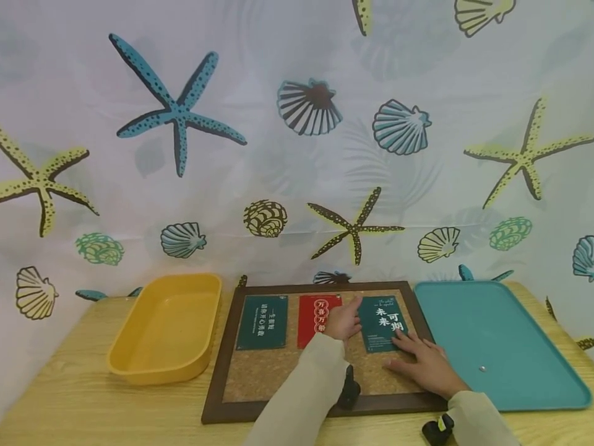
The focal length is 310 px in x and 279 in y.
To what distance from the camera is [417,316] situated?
2.035 feet

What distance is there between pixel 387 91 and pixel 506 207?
1.161 feet

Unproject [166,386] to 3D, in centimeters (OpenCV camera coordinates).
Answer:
(-22.0, 30.8, 54.9)

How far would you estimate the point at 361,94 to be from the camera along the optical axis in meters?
0.455

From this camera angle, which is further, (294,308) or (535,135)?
(294,308)

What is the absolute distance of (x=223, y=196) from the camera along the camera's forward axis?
1.863 feet

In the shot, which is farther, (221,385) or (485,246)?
(485,246)

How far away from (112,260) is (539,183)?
859 millimetres

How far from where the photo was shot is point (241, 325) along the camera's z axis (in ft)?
2.070

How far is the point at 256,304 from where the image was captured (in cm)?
67.6

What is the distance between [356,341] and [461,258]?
0.314 metres

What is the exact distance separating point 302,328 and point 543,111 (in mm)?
593

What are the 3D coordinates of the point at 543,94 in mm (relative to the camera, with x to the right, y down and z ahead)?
(378, -218, 447)

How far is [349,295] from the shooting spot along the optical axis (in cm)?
68.4

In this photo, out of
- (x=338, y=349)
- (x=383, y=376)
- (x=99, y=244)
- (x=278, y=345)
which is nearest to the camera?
(x=338, y=349)

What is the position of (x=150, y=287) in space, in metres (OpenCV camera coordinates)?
(-0.301, 0.148, 0.671)

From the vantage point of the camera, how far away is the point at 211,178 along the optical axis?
54.4cm

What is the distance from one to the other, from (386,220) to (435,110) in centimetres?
23.6

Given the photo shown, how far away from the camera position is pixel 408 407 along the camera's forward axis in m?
0.468

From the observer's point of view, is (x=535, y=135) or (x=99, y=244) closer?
(x=535, y=135)

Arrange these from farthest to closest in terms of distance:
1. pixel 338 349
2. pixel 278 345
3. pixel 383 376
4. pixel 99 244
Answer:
pixel 99 244
pixel 278 345
pixel 383 376
pixel 338 349

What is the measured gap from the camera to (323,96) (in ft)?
1.501

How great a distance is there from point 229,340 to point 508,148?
0.633 metres
